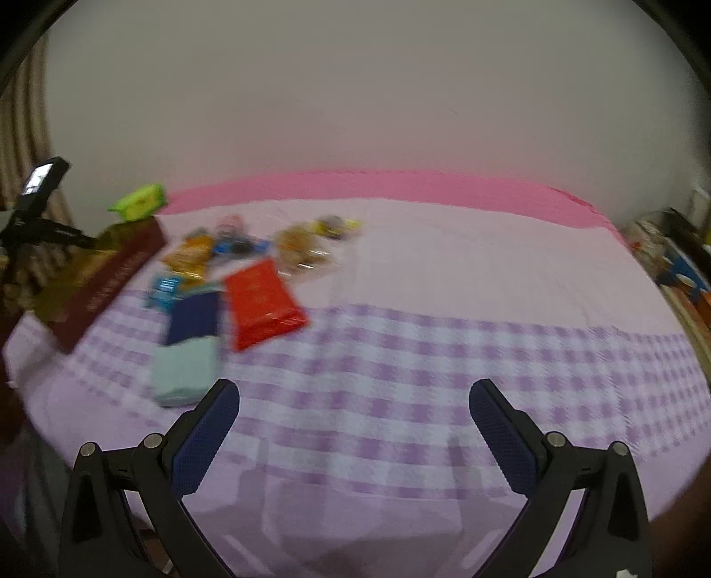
(1) Depth reading at the spot at pixel (560, 225)?
Solution: Depth: 0.343 metres.
(2) Depth reading at the spot at pixel (195, 439)?
Solution: Depth: 0.065 metres.
(3) Depth reading at the spot at pixel (355, 106)?
Solution: Depth: 0.426 metres.
(4) Depth reading at the spot at pixel (374, 402)?
Solution: Depth: 0.160 metres.
(5) Depth reading at the spot at pixel (424, 470)?
Solution: Depth: 0.127 metres.
(6) Depth reading at the spot at pixel (233, 82)?
Solution: Depth: 0.391 metres.
